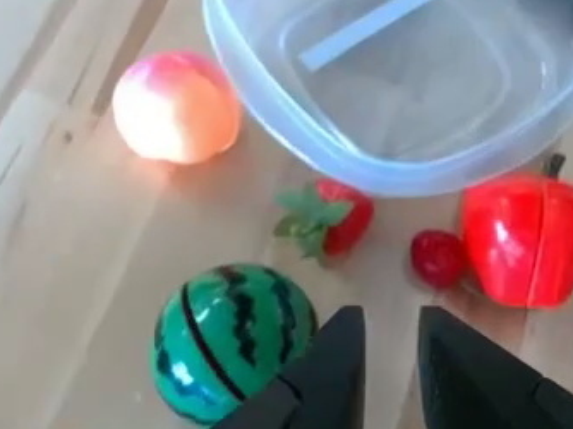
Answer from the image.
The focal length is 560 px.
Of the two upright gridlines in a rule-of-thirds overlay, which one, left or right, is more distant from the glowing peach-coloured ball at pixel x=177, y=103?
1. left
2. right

2

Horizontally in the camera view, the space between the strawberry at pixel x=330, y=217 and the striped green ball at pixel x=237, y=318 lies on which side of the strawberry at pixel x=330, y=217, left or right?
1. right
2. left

2

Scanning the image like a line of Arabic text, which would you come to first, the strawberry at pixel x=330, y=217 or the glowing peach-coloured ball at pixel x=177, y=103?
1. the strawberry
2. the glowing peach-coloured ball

1

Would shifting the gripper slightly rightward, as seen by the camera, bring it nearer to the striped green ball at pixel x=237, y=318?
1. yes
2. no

2

